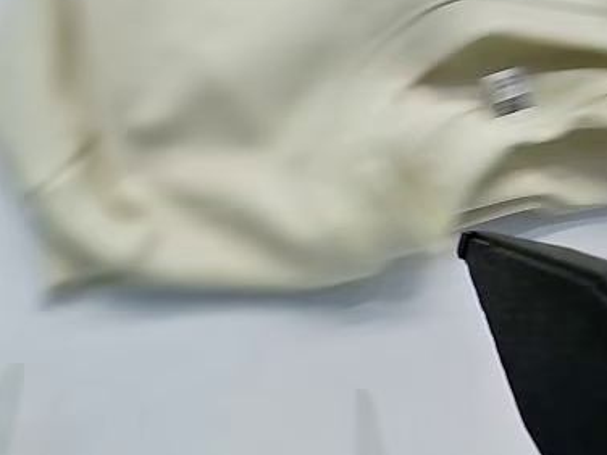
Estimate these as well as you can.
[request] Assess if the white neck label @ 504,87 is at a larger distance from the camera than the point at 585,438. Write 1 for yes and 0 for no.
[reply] 1
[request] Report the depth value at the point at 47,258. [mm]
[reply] 135 millimetres
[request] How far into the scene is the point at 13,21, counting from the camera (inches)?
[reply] 5.9 inches
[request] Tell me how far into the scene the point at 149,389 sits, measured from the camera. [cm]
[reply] 13.5 centimetres
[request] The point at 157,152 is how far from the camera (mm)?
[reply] 147 millimetres
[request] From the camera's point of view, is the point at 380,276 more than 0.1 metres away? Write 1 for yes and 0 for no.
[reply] 1
